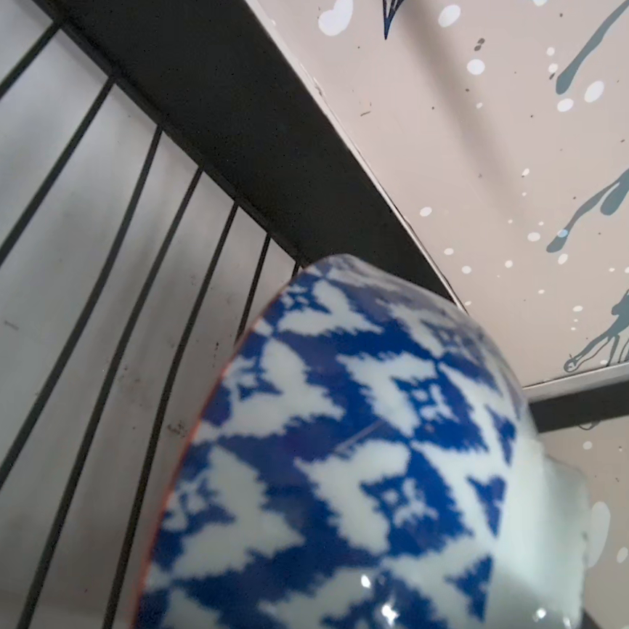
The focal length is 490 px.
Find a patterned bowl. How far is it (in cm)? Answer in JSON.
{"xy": [363, 597], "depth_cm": 6.3}
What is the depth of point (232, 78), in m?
0.156
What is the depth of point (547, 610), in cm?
7.3
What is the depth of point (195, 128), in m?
0.170
